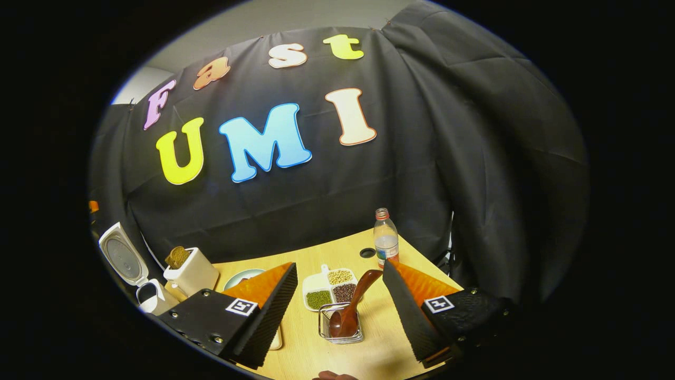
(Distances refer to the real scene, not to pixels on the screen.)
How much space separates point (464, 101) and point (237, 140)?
1.00 metres

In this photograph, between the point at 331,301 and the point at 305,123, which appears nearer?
the point at 331,301

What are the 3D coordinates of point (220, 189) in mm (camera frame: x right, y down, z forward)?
(-499, -19, 593)

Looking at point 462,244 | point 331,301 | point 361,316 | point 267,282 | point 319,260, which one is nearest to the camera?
point 267,282

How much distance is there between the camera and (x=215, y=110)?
0.52 metres

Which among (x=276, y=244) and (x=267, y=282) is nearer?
(x=267, y=282)

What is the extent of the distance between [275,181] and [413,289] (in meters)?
0.65

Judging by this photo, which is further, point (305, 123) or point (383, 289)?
point (305, 123)

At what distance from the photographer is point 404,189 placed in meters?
0.73

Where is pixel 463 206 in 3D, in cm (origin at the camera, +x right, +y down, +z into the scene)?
(52.0, 6.3, 56.9)

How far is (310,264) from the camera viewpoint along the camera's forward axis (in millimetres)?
509

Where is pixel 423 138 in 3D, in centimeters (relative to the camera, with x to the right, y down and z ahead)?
(38.0, -27.8, 66.0)

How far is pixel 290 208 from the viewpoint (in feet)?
2.23

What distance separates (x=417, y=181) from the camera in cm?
70.1

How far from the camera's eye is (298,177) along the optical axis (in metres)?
0.67

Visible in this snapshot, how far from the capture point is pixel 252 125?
58.1cm

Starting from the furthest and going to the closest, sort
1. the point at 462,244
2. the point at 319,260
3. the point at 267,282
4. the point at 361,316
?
1. the point at 462,244
2. the point at 319,260
3. the point at 361,316
4. the point at 267,282

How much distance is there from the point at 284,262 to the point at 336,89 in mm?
837

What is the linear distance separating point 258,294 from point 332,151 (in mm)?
655

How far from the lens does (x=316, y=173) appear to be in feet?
2.23

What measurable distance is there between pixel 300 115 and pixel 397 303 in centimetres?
72.7

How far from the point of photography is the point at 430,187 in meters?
0.69

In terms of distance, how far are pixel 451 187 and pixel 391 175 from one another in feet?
0.92
